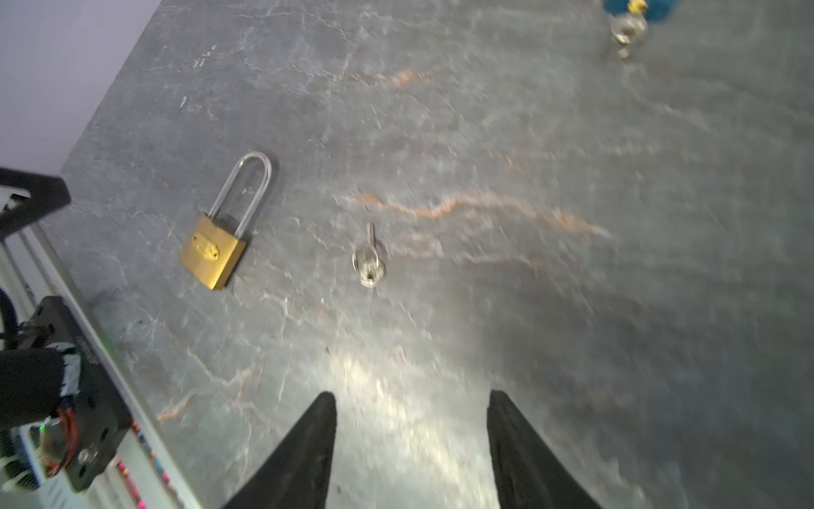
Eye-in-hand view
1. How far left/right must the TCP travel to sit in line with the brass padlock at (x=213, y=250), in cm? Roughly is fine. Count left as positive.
+17
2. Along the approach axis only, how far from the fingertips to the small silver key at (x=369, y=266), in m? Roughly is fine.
0.12
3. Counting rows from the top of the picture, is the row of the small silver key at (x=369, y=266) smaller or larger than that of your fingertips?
Smaller
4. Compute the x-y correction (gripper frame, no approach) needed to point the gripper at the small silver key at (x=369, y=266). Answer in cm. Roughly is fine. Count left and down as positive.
+3, +2
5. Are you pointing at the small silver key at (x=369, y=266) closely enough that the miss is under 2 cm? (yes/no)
No
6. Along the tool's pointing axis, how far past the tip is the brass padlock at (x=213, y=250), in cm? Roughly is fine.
16
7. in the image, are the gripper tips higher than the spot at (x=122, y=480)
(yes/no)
Yes
